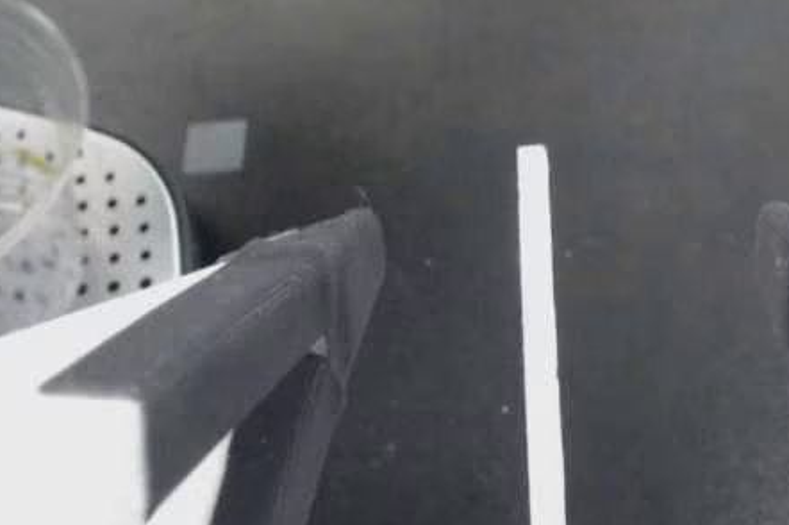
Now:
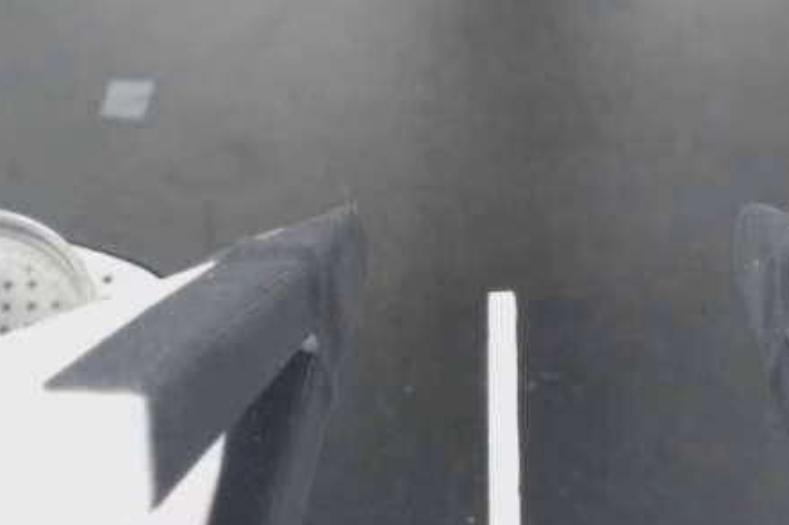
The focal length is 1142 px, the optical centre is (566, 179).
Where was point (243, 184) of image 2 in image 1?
[234, 33]
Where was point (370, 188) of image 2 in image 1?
[377, 31]
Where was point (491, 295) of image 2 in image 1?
[521, 150]
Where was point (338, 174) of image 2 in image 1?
[340, 15]
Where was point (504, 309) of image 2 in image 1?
[534, 167]
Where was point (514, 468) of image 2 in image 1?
[552, 350]
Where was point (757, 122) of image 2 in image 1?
out of view
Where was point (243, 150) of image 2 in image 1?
out of view
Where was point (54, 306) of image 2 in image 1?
[22, 186]
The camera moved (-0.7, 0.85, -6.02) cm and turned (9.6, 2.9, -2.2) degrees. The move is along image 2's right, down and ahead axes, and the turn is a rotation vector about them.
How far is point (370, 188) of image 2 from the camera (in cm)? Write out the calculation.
Same point in image 1: (377, 31)
Lens distortion: small
With the camera's turn undone = (377, 31) rotated by (-9.6, -2.9, 2.2) degrees = (321, 214)
Shift in x = 321 - 370 = -49 px
Pixels from centre = 321 - 566 = -245 px
Depth = (focal length * move right - pixels from centre * move ahead) / shift = (1142 * (-0.7) - (-245) * (-6.02)) / (-49) = (-799.4 - 1474.9) / (-49) = -2274.3 / (-49) = 46.4 cm
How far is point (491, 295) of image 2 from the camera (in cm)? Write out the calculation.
Same point in image 1: (521, 150)
Lens distortion: small
With the camera's turn undone = (521, 150) rotated by (-9.6, -2.9, 2.2) degrees = (460, 340)
Shift in y = 340 - 295 = 45 px
Pixels from centre = 340 - 179 = 161 px
Depth = (focal length * move down - pixels from centre * move ahead) / shift = (1142 * 0.85 - 161 * (-6.02)) / 45 = (970.7 - (-969.22)) / 45 = 1939.92 / 45 = 43.1 cm
